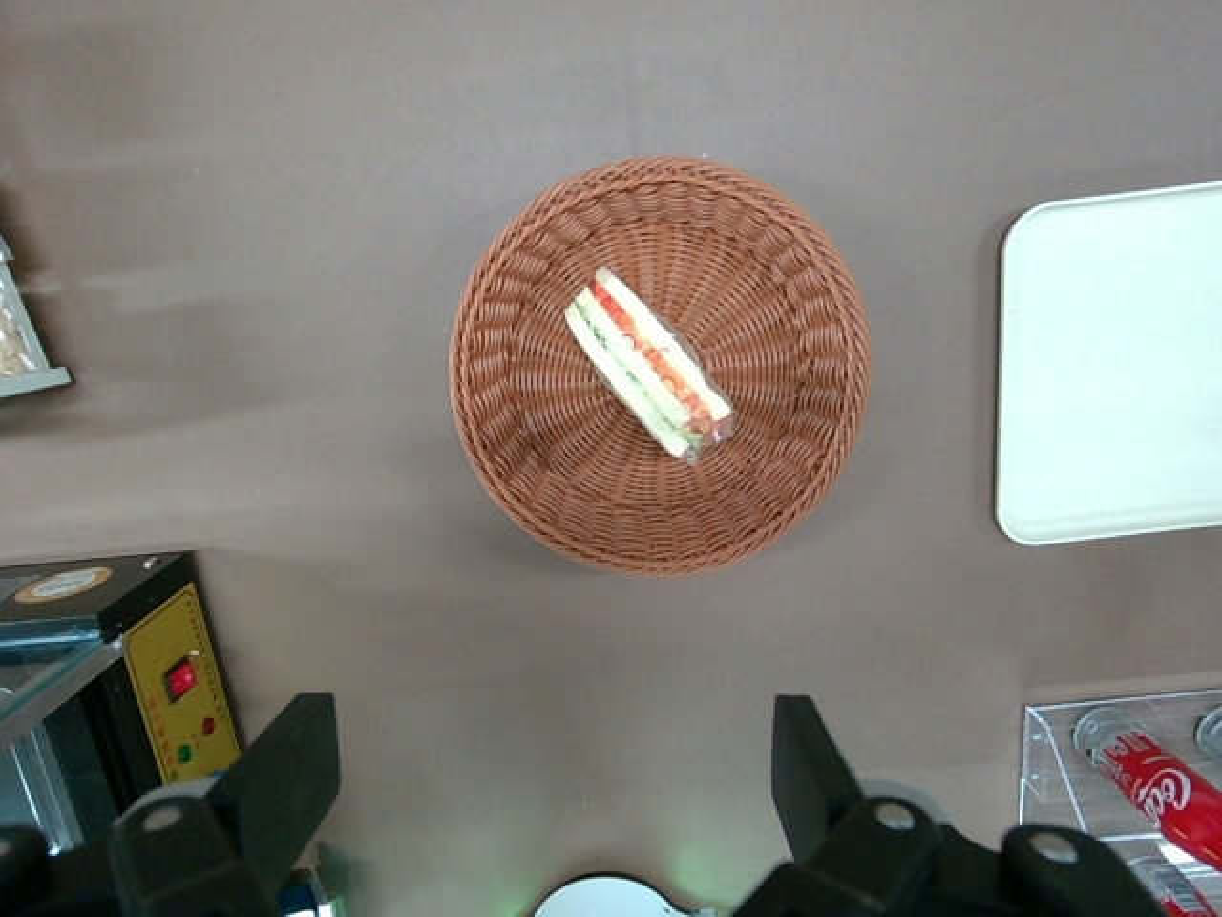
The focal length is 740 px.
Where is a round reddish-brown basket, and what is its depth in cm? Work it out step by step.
Position in the image: (516, 459)
Edges: (449, 365), (869, 365)
Size in pixels = 869 - 449 = 420 px
Actual size: about 29.2 cm
Distance from the camera = focal length * actual size / size in pixels = 740 * 29.2 / 420 = 51.4 cm
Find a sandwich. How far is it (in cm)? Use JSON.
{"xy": [650, 363], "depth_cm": 47.6}
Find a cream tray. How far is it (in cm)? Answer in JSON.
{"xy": [1117, 363], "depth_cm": 56.6}
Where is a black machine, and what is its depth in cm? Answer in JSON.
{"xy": [115, 669], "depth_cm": 50.3}
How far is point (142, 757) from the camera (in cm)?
52.3
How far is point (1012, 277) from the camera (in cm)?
54.9
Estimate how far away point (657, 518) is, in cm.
58.3
